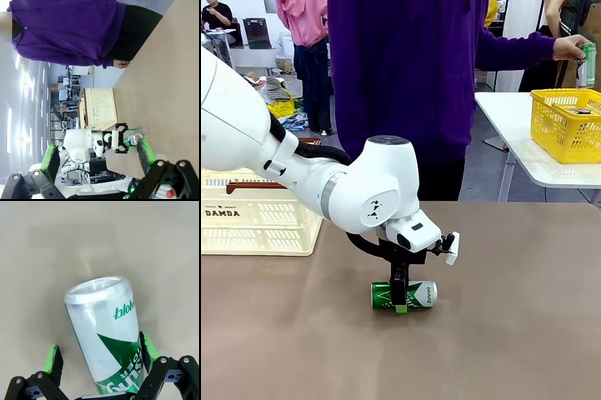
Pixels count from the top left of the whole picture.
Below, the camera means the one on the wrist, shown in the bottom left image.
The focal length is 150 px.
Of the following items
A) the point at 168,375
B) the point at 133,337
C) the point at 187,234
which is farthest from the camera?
the point at 187,234

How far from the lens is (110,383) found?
11.0 centimetres

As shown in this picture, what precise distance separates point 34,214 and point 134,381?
17.1 cm

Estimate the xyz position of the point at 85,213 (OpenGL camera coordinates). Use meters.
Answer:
(-0.011, 0.076, -0.116)

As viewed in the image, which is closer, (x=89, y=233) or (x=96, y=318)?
(x=96, y=318)

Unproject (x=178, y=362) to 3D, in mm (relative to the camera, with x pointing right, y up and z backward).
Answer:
(57, -43, -91)

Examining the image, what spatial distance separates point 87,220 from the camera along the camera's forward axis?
0.386 feet

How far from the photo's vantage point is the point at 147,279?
14.0cm

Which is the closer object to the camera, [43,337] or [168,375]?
[168,375]

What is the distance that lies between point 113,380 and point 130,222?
13.7cm

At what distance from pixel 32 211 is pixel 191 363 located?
17.5cm

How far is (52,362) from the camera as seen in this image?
11.0cm

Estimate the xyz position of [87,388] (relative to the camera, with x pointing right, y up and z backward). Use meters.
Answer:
(-0.014, -0.111, -0.167)

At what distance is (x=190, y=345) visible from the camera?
6.83 inches

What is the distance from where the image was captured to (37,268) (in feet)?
0.40

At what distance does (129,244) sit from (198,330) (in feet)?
0.48

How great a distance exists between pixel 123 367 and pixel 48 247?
0.12m

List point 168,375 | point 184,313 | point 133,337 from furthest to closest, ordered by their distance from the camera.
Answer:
point 184,313, point 133,337, point 168,375

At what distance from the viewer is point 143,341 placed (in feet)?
0.42

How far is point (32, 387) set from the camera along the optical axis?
3.24 inches

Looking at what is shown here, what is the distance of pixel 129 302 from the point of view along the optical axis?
0.10 metres

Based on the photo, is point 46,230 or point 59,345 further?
point 59,345

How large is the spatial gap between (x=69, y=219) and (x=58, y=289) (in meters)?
0.06
